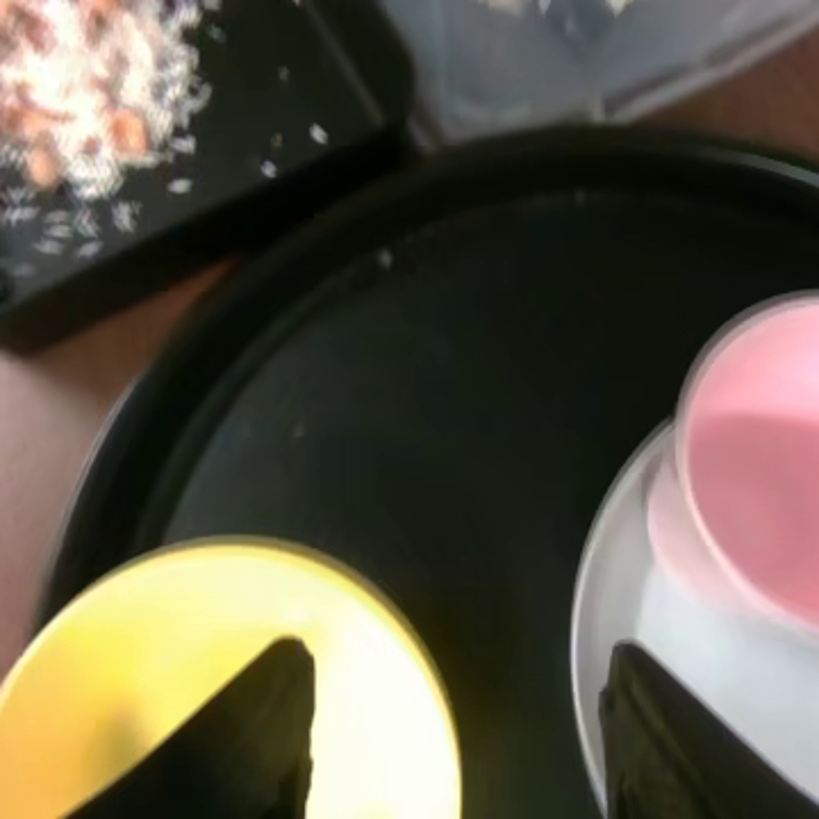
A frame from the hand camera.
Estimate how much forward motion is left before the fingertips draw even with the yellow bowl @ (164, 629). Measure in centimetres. 9.8 cm
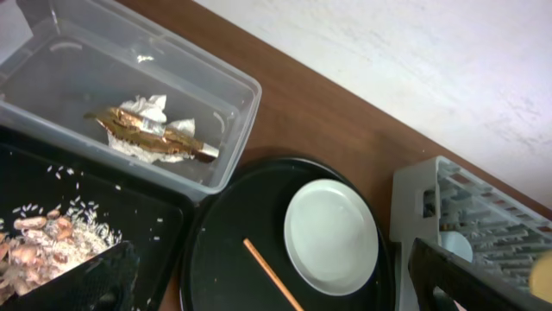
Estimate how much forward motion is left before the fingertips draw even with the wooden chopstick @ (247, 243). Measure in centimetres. 25.4 cm
